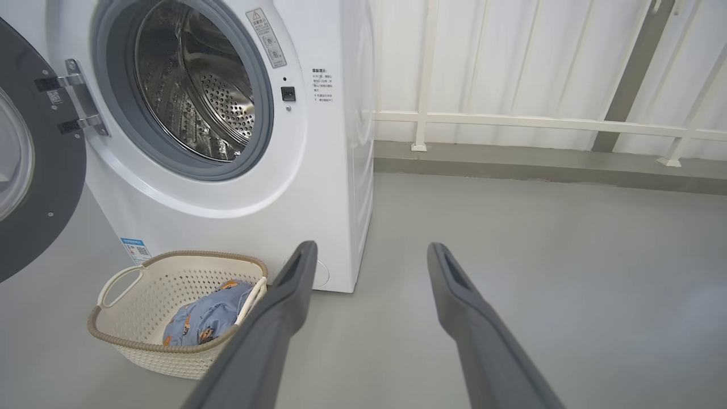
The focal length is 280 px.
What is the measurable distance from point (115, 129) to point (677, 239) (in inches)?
58.32

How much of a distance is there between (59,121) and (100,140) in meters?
0.08

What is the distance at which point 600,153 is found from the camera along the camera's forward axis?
1252 millimetres

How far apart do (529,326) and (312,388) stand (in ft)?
1.49

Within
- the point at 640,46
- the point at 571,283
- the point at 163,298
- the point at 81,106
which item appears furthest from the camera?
the point at 640,46

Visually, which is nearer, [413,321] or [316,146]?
[316,146]

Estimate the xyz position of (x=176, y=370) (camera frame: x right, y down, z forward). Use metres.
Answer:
(-0.303, 0.276, 0.457)

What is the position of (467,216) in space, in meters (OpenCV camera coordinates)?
(0.358, 0.044, 0.953)

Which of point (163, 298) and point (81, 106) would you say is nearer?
point (81, 106)

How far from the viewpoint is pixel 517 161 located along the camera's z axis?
3.887 ft

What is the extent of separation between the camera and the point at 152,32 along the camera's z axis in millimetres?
497

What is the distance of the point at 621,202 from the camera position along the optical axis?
1003 mm

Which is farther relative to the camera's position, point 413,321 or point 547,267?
point 547,267

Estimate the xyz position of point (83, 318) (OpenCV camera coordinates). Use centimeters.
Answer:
(-62.9, 26.2, 61.6)

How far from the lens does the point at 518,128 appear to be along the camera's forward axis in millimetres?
1294

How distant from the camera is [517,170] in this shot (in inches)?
45.68

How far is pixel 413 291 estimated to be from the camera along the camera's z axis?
67.8cm

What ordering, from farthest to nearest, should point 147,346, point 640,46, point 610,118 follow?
point 610,118 > point 640,46 > point 147,346

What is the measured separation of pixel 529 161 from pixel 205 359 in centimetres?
126.6

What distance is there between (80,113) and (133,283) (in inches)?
12.91

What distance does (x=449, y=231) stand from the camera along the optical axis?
879 mm

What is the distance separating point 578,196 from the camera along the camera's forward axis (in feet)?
3.44

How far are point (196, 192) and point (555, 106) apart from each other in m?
1.33
